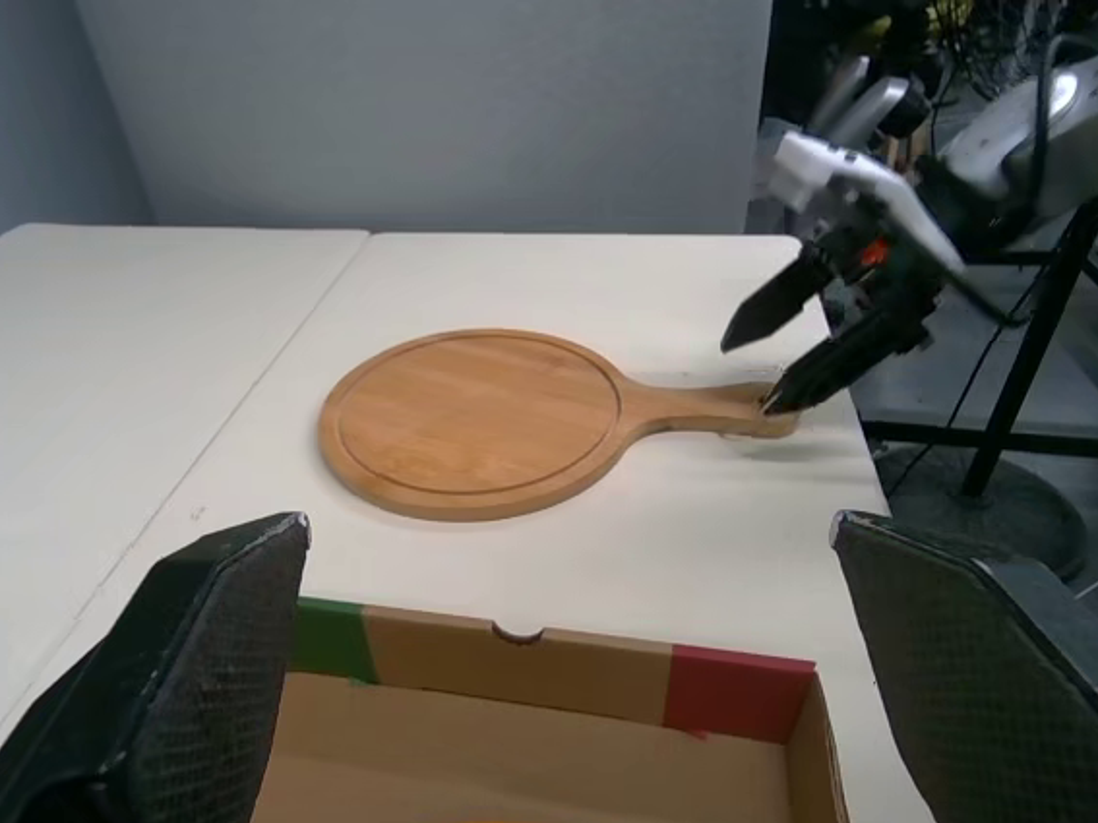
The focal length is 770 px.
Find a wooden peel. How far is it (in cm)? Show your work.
Pixel: (471, 425)
Endpoints: (320, 425), (794, 425)
Size in pixels = 794 - 320 = 474 px
True size ~ 27.9 cm
Depth = focal length * true size / size in pixels = 770 * 27.9 / 474 = 45.3 cm
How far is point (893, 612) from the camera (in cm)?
8.9
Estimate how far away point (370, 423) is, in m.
0.46
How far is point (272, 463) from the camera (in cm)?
45.2
